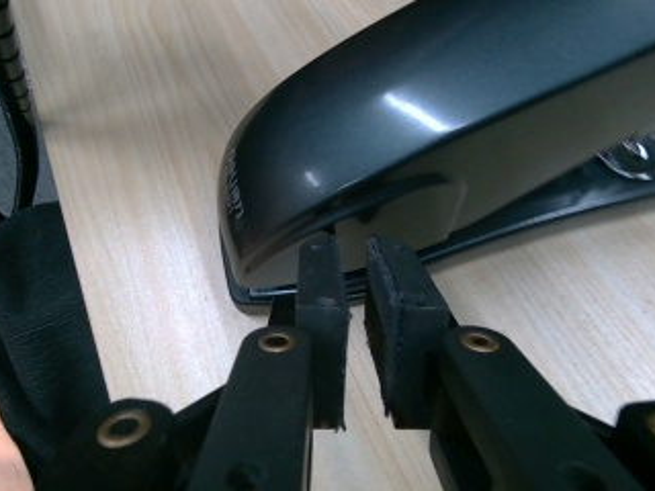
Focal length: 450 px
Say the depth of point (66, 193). 0.185 metres
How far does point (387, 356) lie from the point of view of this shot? 0.080 metres
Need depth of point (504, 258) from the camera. 0.150 metres
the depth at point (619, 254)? 0.145 metres
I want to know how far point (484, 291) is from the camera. 0.147 metres
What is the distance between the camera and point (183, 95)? 0.196 metres
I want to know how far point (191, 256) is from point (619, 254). 0.146 metres
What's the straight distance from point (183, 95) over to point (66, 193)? 0.066 metres
